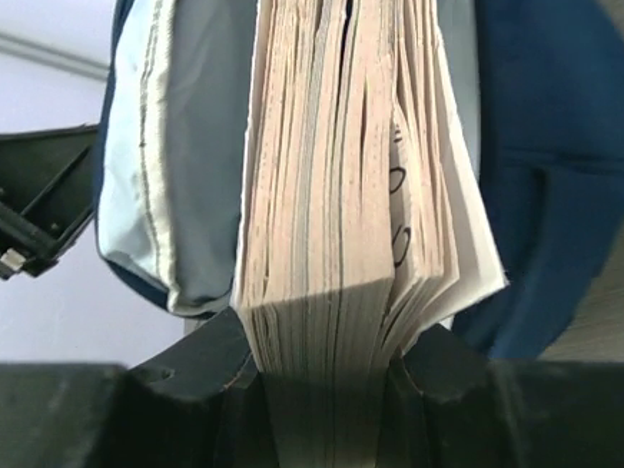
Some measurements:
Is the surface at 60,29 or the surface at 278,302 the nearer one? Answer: Of the surface at 60,29 and the surface at 278,302, the lower depth value goes to the surface at 278,302.
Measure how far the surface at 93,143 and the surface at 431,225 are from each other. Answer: The segment joining the surface at 93,143 and the surface at 431,225 has a length of 244 mm.
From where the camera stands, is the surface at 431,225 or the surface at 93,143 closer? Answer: Between the surface at 431,225 and the surface at 93,143, the lens is nearest to the surface at 431,225.
